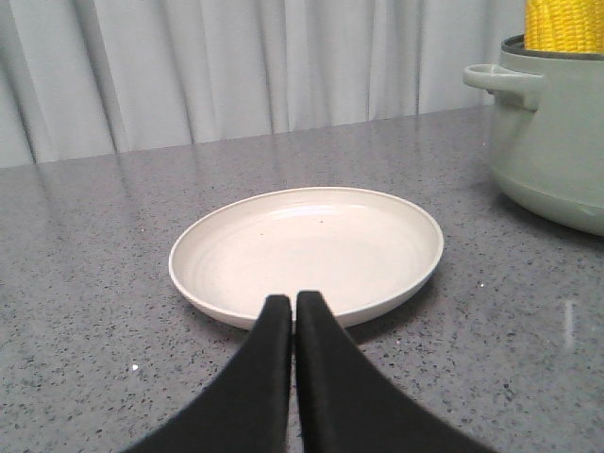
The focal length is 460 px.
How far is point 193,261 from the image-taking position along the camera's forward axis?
0.34m

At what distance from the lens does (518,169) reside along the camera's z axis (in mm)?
360

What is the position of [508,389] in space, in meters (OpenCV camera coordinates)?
(0.105, 0.085, 0.224)

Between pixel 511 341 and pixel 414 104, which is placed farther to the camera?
pixel 414 104

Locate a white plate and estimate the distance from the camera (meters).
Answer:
(306, 246), 0.364 meters

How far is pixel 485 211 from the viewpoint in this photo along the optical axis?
1.315ft

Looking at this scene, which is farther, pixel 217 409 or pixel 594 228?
pixel 594 228

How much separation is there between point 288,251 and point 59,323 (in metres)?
0.16

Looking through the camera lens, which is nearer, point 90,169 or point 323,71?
point 90,169

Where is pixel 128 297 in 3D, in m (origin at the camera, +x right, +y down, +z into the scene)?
(-0.114, 0.061, 0.331)

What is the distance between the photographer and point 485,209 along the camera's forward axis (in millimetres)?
405

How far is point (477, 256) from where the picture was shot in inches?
13.20

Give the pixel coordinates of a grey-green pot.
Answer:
[558,142]

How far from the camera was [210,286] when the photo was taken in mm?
317

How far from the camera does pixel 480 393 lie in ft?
0.73

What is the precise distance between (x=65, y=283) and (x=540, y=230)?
36.7 cm

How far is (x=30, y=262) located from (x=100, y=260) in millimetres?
65

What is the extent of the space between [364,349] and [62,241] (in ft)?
1.01

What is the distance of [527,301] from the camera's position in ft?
0.93
